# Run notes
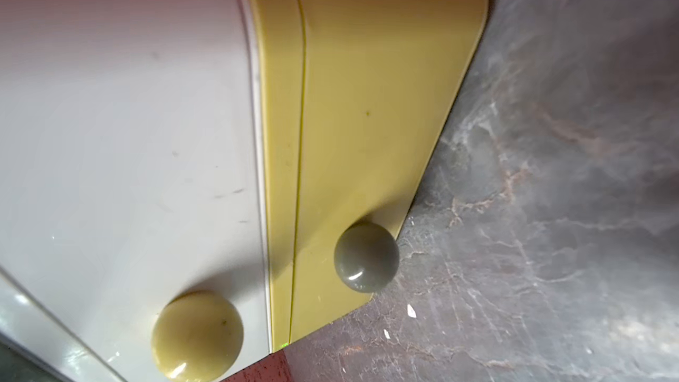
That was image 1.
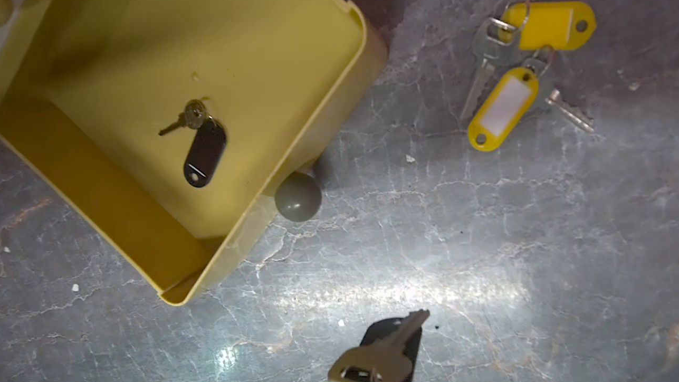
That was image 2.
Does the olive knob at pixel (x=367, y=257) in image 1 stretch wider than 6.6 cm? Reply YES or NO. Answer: NO
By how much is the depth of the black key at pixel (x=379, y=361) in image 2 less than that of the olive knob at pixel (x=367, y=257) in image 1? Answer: 3.9 cm
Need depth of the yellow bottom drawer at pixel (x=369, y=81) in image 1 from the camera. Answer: 9.7 cm
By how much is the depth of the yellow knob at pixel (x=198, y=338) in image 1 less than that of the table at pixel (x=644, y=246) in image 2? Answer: 9.9 cm
